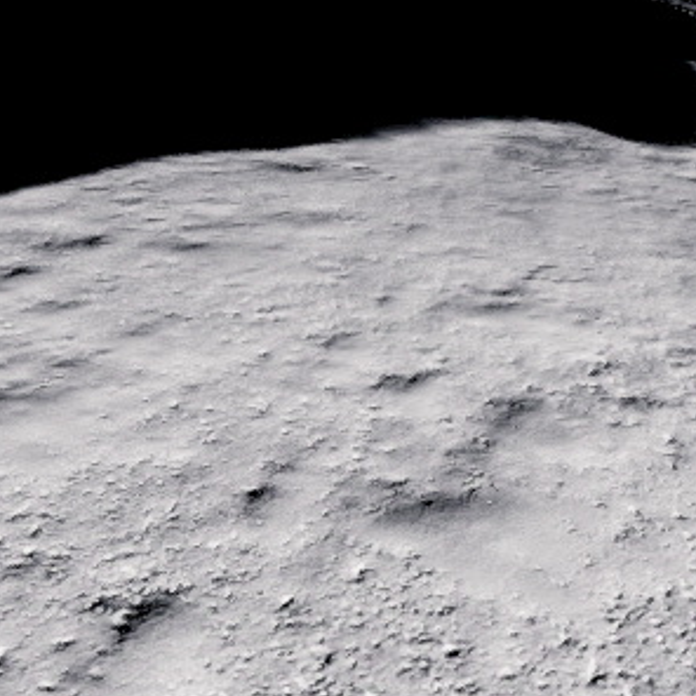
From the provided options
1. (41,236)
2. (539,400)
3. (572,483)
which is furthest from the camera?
(41,236)

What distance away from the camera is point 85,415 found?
273 inches

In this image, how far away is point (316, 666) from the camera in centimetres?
471

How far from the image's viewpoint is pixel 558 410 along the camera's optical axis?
24.8 ft

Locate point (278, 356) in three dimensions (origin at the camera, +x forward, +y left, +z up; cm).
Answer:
(811, 74, -7)

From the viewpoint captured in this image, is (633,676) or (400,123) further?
(400,123)

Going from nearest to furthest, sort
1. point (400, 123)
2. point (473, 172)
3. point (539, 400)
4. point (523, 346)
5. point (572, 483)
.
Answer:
point (572, 483), point (539, 400), point (523, 346), point (473, 172), point (400, 123)

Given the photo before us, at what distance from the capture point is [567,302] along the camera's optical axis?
9977 mm

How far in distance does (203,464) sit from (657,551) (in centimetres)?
365

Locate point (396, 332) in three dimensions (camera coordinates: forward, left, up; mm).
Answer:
(8790, -564, 201)

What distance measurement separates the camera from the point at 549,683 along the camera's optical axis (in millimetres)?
4689

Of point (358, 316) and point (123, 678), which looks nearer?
point (123, 678)

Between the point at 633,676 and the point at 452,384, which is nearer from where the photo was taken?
the point at 633,676

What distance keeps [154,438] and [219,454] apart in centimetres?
64

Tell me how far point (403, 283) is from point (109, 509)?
5392 millimetres

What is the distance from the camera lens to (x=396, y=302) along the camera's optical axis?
9540 millimetres

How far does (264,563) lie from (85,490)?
64.1 inches

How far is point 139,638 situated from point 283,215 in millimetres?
8075

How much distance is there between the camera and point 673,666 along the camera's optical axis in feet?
15.9

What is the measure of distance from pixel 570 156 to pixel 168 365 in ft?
42.7

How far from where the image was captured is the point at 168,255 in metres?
10.2

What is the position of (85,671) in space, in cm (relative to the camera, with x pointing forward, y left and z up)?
(459, 155, -190)

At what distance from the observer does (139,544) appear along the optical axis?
5533 mm
